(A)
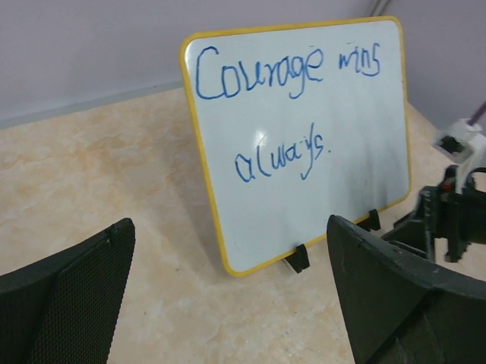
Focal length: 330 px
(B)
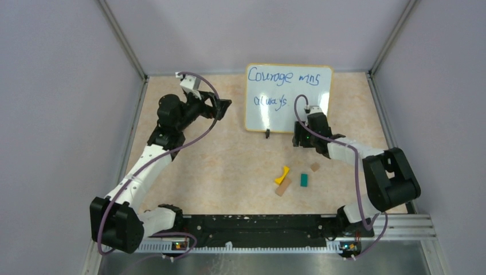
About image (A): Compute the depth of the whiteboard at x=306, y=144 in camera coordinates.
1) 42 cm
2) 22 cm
1) 42 cm
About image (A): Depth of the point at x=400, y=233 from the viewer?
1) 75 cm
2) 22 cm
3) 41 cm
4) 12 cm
3) 41 cm
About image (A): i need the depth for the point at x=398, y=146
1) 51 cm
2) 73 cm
1) 51 cm
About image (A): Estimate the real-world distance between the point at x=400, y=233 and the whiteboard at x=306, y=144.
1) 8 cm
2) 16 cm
2) 16 cm
